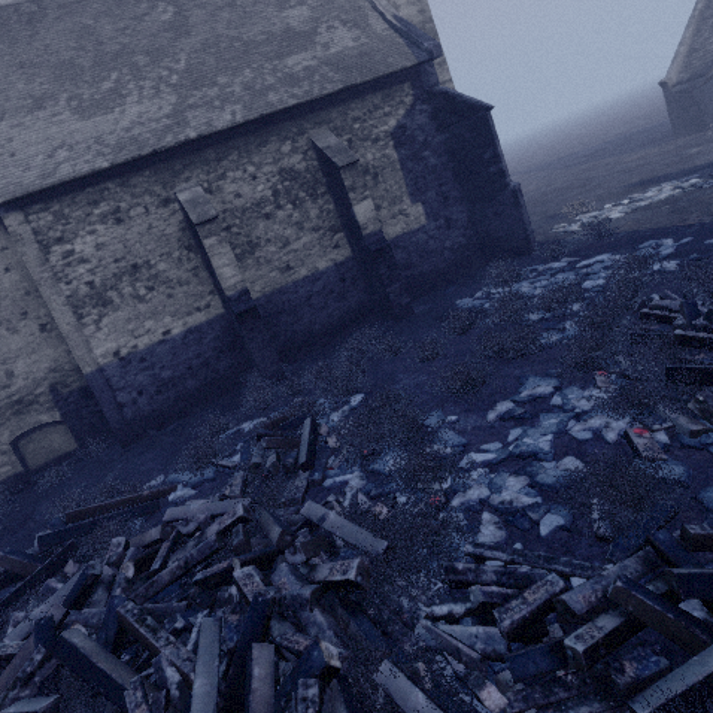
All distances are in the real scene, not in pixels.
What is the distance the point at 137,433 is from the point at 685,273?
1305 cm

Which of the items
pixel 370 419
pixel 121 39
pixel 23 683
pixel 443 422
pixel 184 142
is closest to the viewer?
pixel 23 683

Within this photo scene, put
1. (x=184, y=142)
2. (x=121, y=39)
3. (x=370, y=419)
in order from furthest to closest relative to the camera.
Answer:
(x=121, y=39) > (x=184, y=142) > (x=370, y=419)

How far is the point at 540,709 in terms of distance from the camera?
12.4ft

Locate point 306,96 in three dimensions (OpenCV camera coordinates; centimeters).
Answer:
(-144, -745, 1286)

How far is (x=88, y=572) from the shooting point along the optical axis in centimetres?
613

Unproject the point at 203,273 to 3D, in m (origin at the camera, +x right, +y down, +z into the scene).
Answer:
(-4.31, -2.35, 12.85)

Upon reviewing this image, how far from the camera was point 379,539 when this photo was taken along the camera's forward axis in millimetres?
5430

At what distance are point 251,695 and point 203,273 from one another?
10749 millimetres

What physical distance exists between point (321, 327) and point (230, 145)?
5.90 meters

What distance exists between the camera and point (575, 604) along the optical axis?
4003 millimetres

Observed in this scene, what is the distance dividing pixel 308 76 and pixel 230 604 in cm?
1352

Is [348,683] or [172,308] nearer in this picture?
[348,683]

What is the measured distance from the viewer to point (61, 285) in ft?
37.5

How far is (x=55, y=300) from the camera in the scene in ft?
37.5

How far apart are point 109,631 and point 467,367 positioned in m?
7.10

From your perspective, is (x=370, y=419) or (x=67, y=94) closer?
(x=370, y=419)

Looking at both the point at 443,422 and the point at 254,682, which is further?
the point at 443,422

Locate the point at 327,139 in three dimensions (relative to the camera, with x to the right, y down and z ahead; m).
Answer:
(-0.88, -6.44, 13.48)

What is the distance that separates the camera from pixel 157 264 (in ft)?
40.4

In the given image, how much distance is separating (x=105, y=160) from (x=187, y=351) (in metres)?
5.40

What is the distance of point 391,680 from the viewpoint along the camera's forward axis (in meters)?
3.95

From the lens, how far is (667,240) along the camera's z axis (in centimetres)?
1197
